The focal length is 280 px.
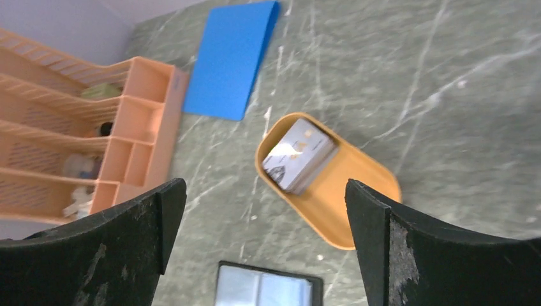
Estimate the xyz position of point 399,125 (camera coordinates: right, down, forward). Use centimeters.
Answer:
(15.4, -3.3, 34.2)

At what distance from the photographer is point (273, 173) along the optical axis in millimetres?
370

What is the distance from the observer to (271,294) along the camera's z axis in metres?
0.349

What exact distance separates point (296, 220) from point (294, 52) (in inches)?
10.63

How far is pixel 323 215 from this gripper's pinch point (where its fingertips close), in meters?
0.223

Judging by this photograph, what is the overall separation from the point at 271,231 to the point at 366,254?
283mm

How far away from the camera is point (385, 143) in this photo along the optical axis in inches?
13.54

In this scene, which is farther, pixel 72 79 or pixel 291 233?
pixel 72 79

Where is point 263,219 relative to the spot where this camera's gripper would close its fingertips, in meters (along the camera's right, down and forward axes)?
(-0.011, 0.079, 0.247)

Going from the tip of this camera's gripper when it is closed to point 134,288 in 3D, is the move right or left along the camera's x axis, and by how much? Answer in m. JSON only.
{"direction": "left", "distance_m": 0.043}

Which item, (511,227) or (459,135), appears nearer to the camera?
(511,227)

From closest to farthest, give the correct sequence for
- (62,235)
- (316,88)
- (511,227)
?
(62,235) < (511,227) < (316,88)

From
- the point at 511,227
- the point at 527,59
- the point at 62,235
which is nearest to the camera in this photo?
the point at 62,235

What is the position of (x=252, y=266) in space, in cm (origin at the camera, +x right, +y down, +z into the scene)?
(-3.2, 15.8, 38.0)

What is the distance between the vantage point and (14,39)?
51.7cm

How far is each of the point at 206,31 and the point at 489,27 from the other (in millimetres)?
470

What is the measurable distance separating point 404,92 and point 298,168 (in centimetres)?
16.5

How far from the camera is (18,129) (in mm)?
515

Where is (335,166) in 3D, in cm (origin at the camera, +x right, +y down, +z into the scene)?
(7.8, 1.9, 36.2)

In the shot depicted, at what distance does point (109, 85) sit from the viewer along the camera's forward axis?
2.070ft

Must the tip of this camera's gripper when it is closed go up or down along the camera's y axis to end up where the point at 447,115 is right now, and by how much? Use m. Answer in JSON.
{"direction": "up", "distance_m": 0.060}

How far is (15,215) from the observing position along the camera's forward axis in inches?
19.87

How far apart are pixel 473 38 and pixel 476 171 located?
0.537ft

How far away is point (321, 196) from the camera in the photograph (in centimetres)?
36.0

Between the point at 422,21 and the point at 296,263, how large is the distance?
358 mm

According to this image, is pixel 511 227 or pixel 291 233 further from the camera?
pixel 291 233

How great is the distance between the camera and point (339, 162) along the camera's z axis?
0.360m
